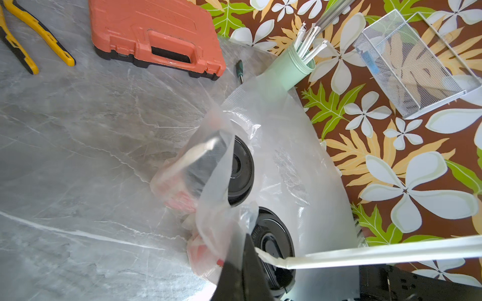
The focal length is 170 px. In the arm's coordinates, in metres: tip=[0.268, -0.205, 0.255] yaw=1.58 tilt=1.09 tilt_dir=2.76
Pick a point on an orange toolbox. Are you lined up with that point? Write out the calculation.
Orange toolbox: pixel (161, 32)
Where the gripper would land, going straight down: (151, 246)
Error right in the picture ≈ -0.076 m (as if seen from straight overhead; perspective puts the point's pixel right of the landing spot)
Error up in the picture ≈ 0.366 m
Picture right, in the arm's axes = (cos(yaw), sin(yaw)) = (cos(1.58), sin(1.58)) = (-0.009, 1.000)
Picture up, in the arm's axes = (-sin(yaw), cos(yaw)) = (-1.000, -0.009)
Move = error right × picture right + error up × picture up = -0.076 × (-0.009, 1.000) + 0.366 × (-1.000, -0.009) = (-0.365, -0.079) m
Target = tip + move = (0.268, -0.205) + (-0.365, -0.079) = (-0.097, -0.284) m
Distance to move = √((-0.365)² + (-0.079)²) = 0.373 m
Lined up (within 0.02 m)? 0.373 ≥ 0.02, so no
